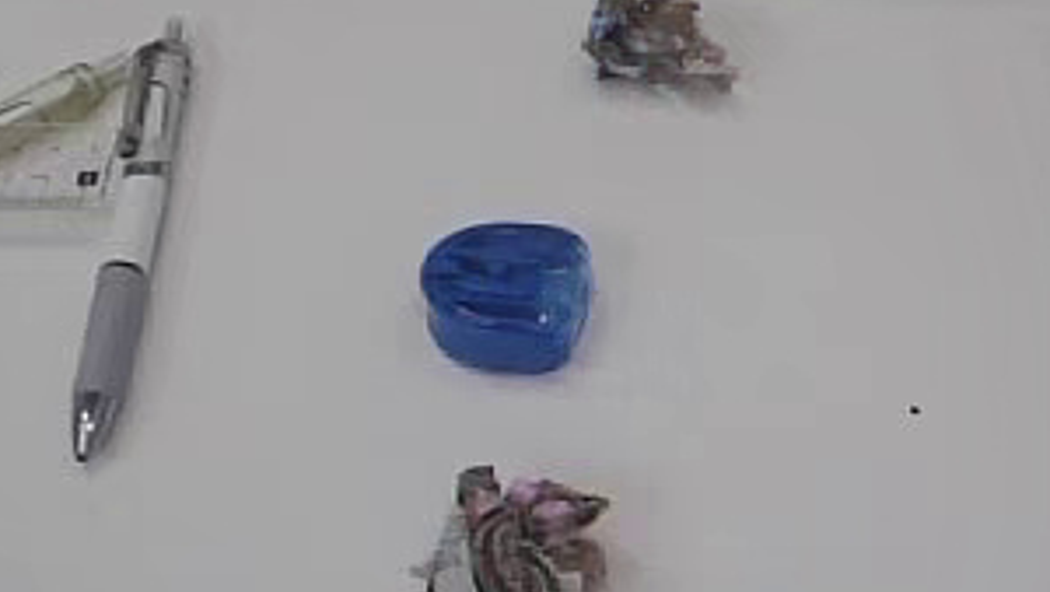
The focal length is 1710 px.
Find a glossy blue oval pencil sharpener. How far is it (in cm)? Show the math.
Pixel: (505, 285)
Endpoints: (428, 299), (589, 299)
Size in the image = 589 − 428 = 161 px
Physical size ≈ 3.9 cm
Distance from the camera = focal length × physical size ÷ size in the image = 1710 × 3.9 ÷ 161 = 41.4 cm
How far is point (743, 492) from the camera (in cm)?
40.3
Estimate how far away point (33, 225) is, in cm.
44.9
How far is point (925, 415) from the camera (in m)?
0.416
